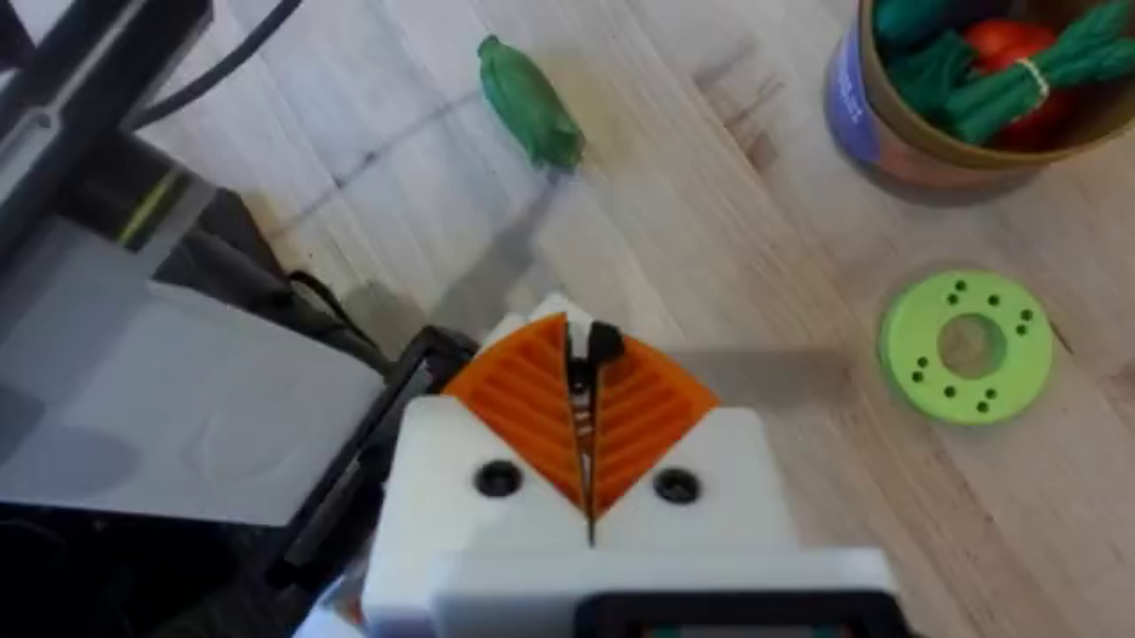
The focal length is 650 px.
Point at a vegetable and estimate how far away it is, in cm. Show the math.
Position in the image: (531, 103)
Opposite edges: (483, 40), (572, 169)
Apparent size = √((572 − 483)² + (169 − 40)²) = 157 px
Actual size ≈ 9.4 cm
Depth = focal length × actual size ÷ apparent size = 650 × 9.4 ÷ 157 = 38.9 cm
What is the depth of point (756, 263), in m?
0.397
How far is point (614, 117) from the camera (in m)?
0.411
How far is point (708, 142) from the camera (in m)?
0.404
